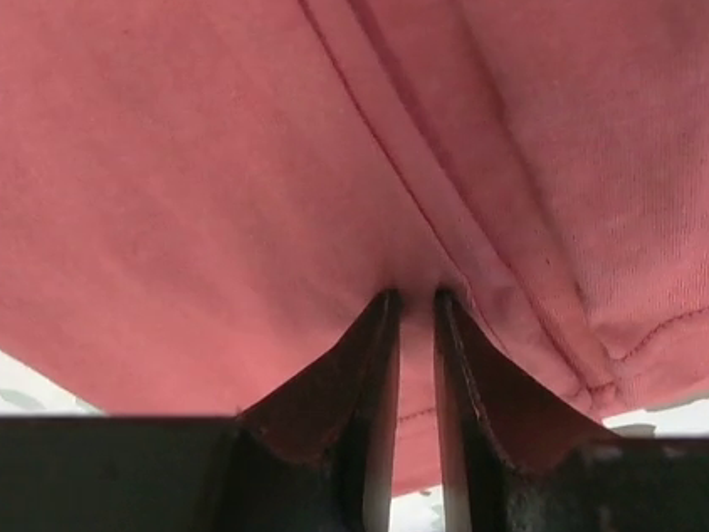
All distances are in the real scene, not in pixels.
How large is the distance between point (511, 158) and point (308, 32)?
4.3 centimetres

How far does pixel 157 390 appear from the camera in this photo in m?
0.179

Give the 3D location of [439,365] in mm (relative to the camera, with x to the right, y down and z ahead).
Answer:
(18, 21, 141)

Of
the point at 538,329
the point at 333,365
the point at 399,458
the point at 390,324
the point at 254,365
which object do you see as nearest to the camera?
the point at 333,365

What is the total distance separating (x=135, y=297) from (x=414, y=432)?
8.1cm

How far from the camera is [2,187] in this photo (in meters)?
0.132

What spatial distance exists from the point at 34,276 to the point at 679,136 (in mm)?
135

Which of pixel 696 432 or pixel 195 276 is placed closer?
pixel 195 276

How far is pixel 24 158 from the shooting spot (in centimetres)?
12.7

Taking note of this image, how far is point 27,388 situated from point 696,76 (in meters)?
0.176

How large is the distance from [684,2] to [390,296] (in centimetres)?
7.8

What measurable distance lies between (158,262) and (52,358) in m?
0.050

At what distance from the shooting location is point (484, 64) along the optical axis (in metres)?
0.106

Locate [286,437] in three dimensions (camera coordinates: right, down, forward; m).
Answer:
(-0.007, 0.018, 0.074)

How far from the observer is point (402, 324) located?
0.497ft

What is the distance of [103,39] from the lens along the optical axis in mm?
107

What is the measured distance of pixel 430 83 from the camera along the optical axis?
109 millimetres

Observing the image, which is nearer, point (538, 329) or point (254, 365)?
point (538, 329)

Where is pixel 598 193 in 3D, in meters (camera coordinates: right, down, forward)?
(0.046, -0.014, 0.121)

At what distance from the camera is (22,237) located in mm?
142

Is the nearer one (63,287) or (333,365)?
(333,365)

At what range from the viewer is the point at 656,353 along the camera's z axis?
0.150 m

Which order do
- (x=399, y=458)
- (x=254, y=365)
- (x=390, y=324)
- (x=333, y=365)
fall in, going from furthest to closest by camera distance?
1. (x=399, y=458)
2. (x=254, y=365)
3. (x=390, y=324)
4. (x=333, y=365)
